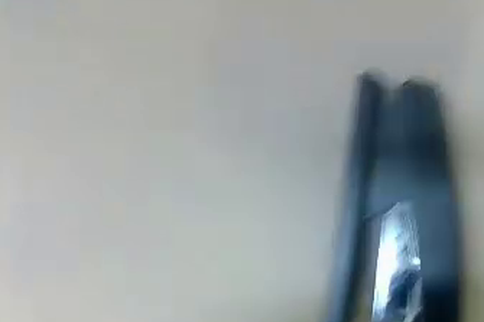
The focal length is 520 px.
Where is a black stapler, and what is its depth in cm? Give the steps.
Pixel: (399, 218)
Endpoints: (340, 221), (459, 234)
Size in pixels = sqrt((459 - 340)^2 + (234 - 221)^2) = 120 px
Actual size: about 4.8 cm
Distance = focal length * actual size / size in pixels = 520 * 4.8 / 120 = 20.8 cm
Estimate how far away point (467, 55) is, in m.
0.218
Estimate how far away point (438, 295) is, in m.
0.201
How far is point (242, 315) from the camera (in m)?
0.243
